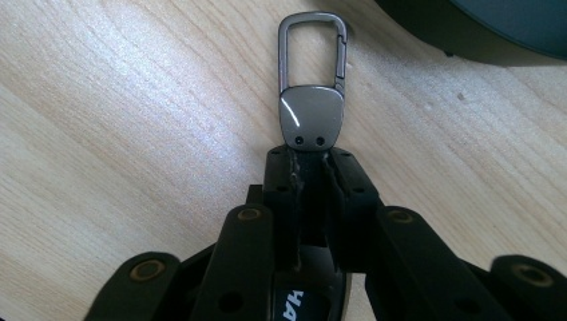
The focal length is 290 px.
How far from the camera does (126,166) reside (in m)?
0.107

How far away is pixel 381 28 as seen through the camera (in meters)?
0.093

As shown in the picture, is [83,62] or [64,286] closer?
[83,62]

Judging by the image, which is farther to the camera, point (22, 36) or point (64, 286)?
point (64, 286)

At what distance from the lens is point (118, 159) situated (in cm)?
10.7

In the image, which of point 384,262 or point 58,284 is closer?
point 384,262

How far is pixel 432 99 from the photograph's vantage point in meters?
0.100

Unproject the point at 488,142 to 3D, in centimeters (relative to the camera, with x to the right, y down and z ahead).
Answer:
(7.5, -0.7, 10.5)

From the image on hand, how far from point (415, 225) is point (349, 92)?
0.166 feet

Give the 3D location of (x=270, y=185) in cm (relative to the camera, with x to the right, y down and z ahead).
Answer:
(-0.3, 0.6, 7.4)

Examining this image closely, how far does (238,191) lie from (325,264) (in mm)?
43

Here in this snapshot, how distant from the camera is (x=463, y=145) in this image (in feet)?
0.344

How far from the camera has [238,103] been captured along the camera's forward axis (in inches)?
3.96

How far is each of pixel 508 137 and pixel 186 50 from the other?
4.61 inches

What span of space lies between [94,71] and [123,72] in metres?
0.010

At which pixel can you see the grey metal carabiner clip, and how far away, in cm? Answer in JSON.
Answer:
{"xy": [312, 86], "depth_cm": 7.8}

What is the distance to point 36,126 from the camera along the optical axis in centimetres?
10.3

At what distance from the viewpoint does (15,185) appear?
0.109 meters
